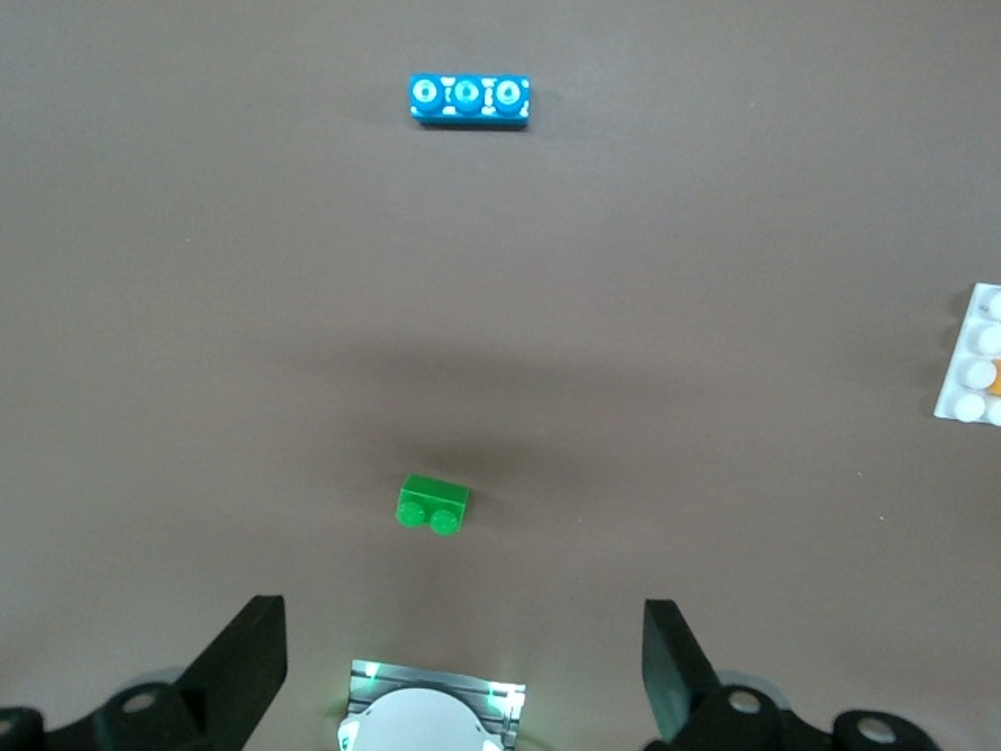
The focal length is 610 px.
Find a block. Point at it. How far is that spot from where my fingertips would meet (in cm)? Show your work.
Where the fingertips would meet: pixel (467, 611), depth ≈ 16.4 cm
Block: pixel (474, 100), depth ≈ 47.2 cm
Forward = object depth − fingertip depth = 47.2 − 16.4 = 30.8 cm
Right of the fingertips ≈ -1.4 cm
Down from the fingertips ≈ -28.2 cm
Straight-line distance = √(forward² + right² + down²) = √(30.8² + (-1.4)² + (-28.2)²) = 41.8 cm
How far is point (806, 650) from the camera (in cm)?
65.0
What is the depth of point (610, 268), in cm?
54.4
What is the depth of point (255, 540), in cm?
63.6
